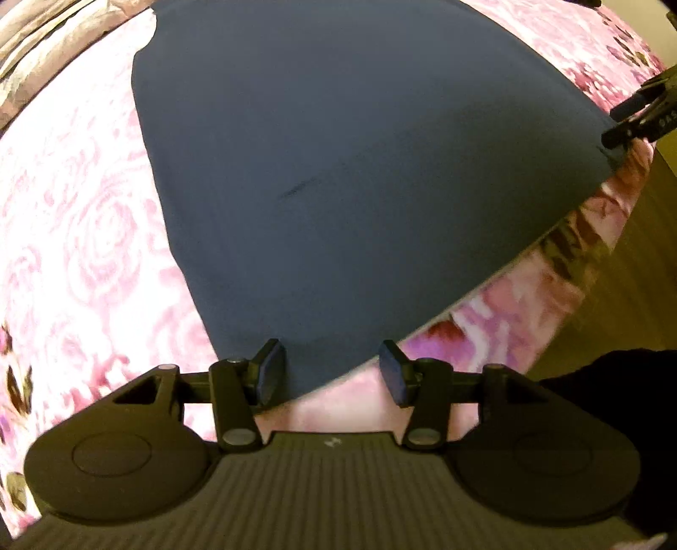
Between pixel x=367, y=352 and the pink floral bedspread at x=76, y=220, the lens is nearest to pixel x=367, y=352.
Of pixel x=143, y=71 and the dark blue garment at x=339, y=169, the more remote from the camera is pixel x=143, y=71.
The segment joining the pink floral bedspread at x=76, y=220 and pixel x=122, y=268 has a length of 8.9 centimeters.
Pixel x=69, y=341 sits 18.4 centimeters from the camera.
